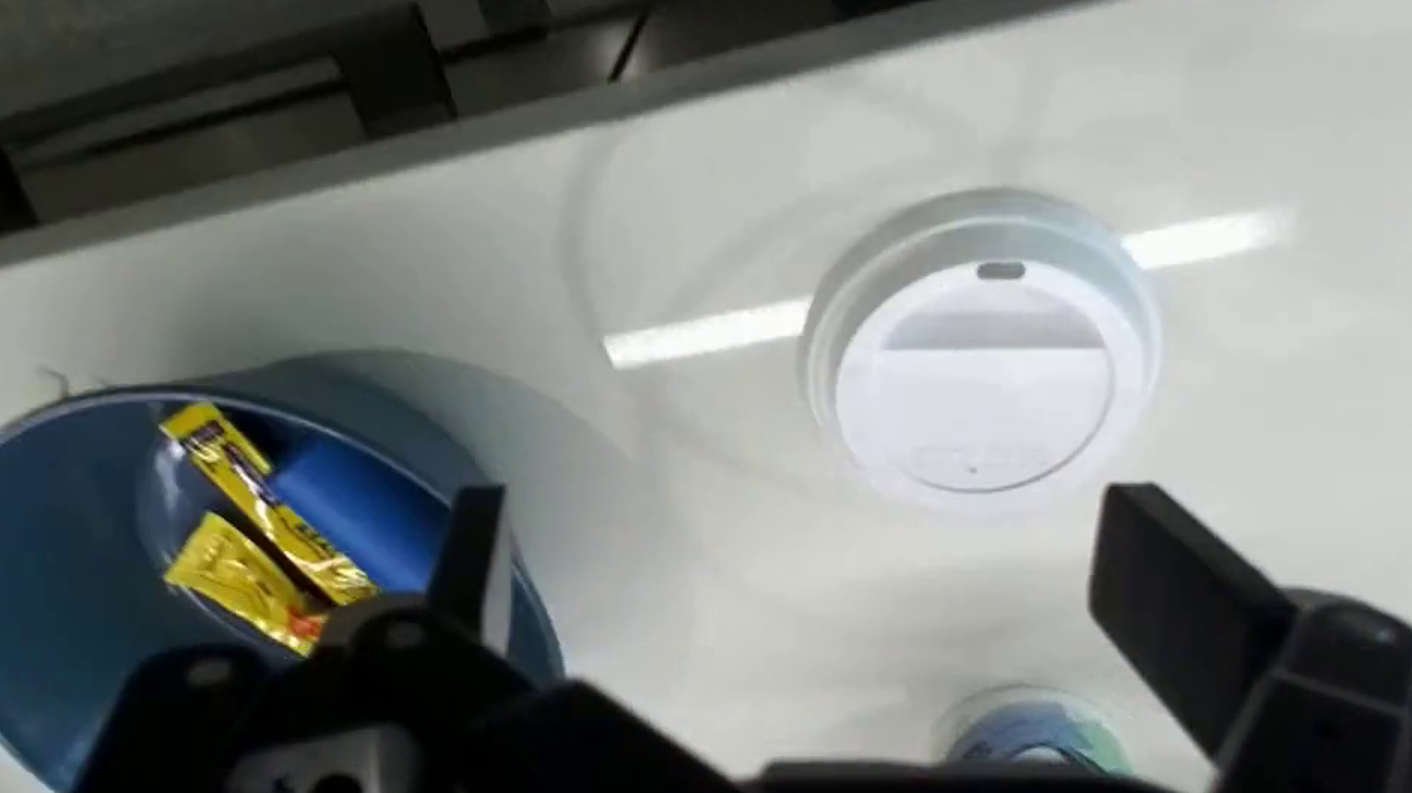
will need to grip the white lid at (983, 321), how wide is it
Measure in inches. 3.4 in
